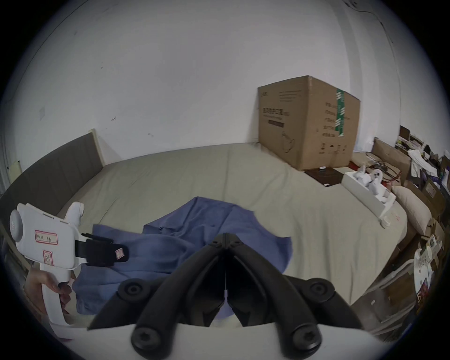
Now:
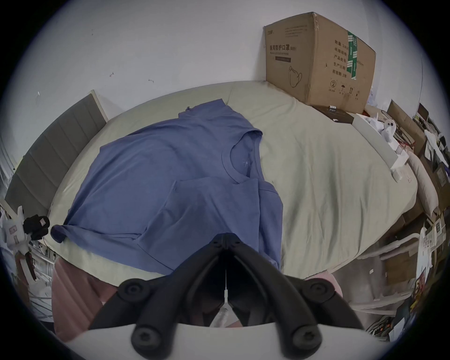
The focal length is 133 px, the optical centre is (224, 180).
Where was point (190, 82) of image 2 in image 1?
[188, 141]
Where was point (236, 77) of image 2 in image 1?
[231, 139]
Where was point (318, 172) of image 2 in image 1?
[314, 249]
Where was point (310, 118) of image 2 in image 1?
[304, 188]
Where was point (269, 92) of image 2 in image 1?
[264, 159]
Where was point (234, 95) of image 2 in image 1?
[232, 164]
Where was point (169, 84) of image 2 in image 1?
[168, 141]
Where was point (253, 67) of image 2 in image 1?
[247, 129]
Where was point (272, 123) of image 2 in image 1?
[271, 202]
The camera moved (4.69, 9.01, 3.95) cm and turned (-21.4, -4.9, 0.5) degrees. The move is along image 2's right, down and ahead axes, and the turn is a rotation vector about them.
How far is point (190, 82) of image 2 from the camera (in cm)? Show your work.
Match in image 1: (188, 141)
Lens distortion: too large to triangulate
Depth ≈ 84.0 cm
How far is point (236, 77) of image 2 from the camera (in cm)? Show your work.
Match in image 1: (231, 139)
Lens distortion: too large to triangulate
Depth ≈ 85.5 cm
